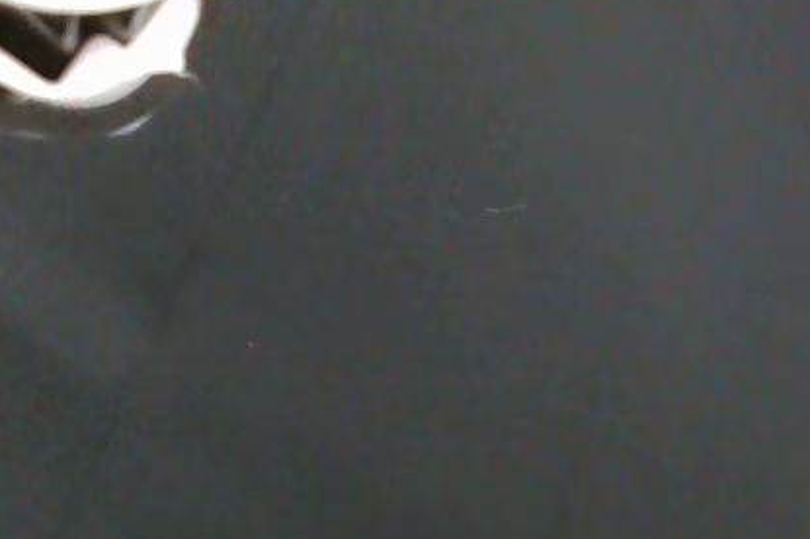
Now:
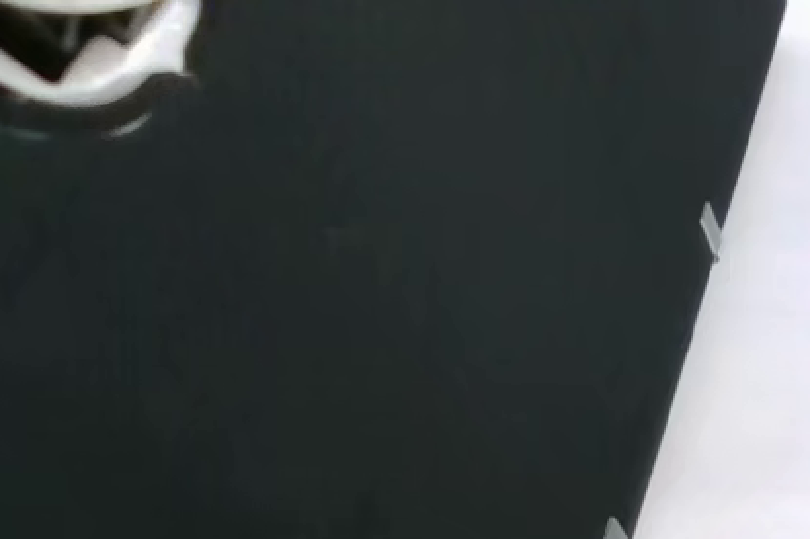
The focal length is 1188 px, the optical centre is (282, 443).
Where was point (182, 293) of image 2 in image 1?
[341, 292]
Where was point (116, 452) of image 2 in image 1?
[290, 460]
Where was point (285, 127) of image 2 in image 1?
[431, 110]
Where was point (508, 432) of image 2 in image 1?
[713, 407]
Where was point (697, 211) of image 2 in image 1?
out of view
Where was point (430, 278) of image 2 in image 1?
[605, 250]
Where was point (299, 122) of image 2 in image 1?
[445, 103]
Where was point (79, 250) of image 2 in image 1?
[230, 259]
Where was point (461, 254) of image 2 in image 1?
[637, 222]
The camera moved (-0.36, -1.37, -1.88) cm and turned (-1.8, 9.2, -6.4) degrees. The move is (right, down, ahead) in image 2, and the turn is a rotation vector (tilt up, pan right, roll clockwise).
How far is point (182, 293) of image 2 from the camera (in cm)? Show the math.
Same point in image 1: (341, 292)
Lens distortion: small
With the camera's turn undone = (341, 292) rotated by (1.8, -9.2, 6.4) degrees = (169, 250)
Parallax in y = 250 − 293 = -43 px
Pixels from centre = 250 − 443 = -193 px
Depth = (focal length × move down − pixels from centre × move ahead) ÷ parallax = (1188 × (-1.37) − (-193) × (-1.88)) ÷ (-43) = (-1627.56 − 362.84) ÷ (-43) = -1990.4 ÷ (-43) = 46.3 cm
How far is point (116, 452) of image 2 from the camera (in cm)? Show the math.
Same point in image 1: (290, 460)
Lens distortion: small
With the camera's turn undone = (290, 460) rotated by (1.8, -9.2, 6.4) degrees = (98, 413)
Parallax in y = 413 − 452 = -39 px
Pixels from centre = 413 − 443 = -30 px
Depth = (focal length × move down − pixels from centre × move ahead) ÷ parallax = (1188 × (-1.37) − (-30) × (-1.88)) ÷ (-39) = (-1627.56 − 56.4) ÷ (-39) = -1683.96 ÷ (-39) = 43.2 cm
